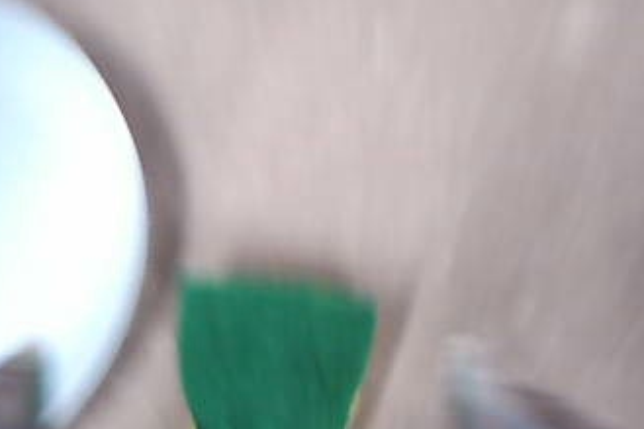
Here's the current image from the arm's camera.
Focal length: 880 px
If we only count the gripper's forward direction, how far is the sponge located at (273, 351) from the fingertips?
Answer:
Looks like 0.128 m.
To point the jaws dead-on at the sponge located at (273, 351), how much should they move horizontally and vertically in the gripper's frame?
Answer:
It's 0.007 m right and 0.076 m down in the gripper's frame.
